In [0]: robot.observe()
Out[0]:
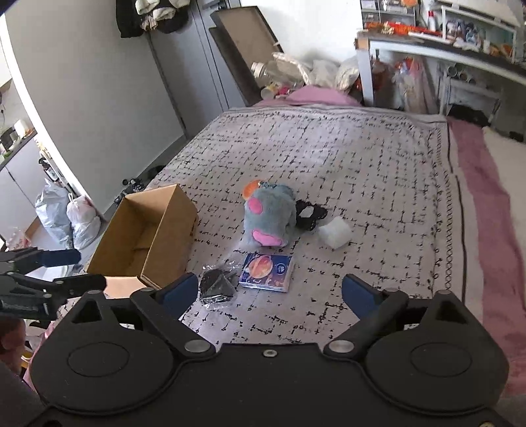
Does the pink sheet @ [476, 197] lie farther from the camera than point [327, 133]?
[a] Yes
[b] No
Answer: [b] No
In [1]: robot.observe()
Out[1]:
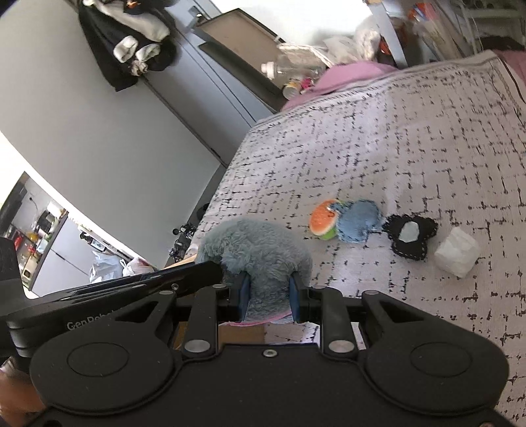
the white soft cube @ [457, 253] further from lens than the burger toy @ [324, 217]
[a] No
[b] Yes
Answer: [a] No
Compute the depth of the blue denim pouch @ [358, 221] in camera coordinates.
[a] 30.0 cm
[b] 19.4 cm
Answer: [a] 30.0 cm
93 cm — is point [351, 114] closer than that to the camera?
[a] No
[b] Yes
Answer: [b] Yes
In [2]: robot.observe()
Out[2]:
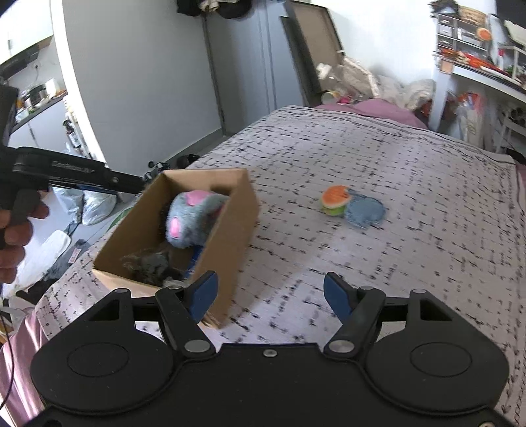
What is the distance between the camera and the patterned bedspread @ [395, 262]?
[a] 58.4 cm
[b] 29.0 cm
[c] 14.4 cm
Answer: [b] 29.0 cm
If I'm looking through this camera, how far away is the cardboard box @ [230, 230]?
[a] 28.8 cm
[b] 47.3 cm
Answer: [a] 28.8 cm
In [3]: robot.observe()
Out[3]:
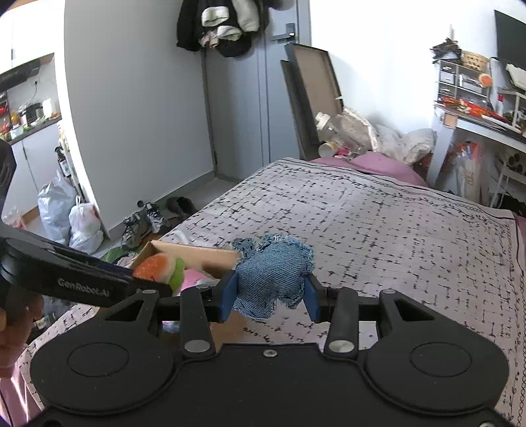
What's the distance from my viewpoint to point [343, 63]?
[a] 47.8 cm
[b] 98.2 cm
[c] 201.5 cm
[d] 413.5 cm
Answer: [b] 98.2 cm
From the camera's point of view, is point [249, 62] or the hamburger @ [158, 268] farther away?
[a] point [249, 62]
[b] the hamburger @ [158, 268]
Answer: [a] point [249, 62]
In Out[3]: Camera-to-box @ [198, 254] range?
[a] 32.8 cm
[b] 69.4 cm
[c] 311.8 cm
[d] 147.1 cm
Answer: [a] 32.8 cm
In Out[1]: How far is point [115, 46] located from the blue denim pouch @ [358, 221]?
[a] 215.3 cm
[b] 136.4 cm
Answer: [b] 136.4 cm
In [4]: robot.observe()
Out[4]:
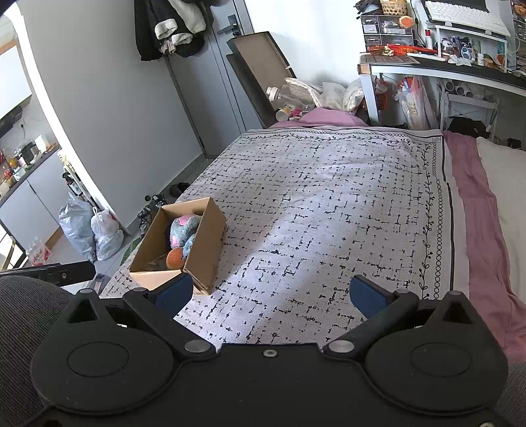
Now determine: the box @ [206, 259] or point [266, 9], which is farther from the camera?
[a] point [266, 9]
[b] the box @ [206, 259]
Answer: [a] point [266, 9]
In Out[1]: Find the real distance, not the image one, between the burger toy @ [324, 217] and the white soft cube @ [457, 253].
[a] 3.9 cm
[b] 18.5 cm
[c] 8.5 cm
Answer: [b] 18.5 cm
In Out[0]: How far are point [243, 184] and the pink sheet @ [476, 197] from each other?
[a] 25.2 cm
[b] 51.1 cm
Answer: [b] 51.1 cm
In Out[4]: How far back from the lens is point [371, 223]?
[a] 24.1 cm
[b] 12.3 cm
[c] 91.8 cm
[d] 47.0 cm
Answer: [d] 47.0 cm
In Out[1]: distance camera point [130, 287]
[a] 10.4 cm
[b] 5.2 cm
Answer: [a] 10.4 cm
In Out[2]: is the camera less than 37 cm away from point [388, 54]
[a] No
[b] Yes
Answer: [a] No
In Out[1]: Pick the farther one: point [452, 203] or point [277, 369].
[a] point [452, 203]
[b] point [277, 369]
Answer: [a] point [452, 203]
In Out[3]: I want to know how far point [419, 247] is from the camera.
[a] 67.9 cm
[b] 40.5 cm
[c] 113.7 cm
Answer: [b] 40.5 cm
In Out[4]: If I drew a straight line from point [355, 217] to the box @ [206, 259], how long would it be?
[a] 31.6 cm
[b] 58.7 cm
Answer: [a] 31.6 cm
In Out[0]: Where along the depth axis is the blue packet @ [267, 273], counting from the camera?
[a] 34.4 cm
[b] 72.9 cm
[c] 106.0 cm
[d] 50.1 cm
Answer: [a] 34.4 cm
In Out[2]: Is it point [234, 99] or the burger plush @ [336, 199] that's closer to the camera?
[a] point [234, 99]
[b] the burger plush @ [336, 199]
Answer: [b] the burger plush @ [336, 199]
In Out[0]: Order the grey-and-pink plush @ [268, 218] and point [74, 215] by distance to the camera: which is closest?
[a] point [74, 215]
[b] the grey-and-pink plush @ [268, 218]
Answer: [b] the grey-and-pink plush @ [268, 218]
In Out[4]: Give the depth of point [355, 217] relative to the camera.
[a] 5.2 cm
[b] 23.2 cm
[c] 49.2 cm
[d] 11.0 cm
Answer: [c] 49.2 cm
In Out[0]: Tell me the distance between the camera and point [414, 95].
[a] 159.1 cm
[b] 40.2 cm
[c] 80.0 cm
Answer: [c] 80.0 cm
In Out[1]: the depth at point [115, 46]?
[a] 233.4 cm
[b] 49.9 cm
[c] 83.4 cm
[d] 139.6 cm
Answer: [c] 83.4 cm
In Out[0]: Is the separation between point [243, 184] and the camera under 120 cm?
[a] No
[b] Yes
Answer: [b] Yes
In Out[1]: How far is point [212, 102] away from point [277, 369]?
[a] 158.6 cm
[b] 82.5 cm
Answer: [a] 158.6 cm
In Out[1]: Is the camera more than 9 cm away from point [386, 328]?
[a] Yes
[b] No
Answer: [b] No
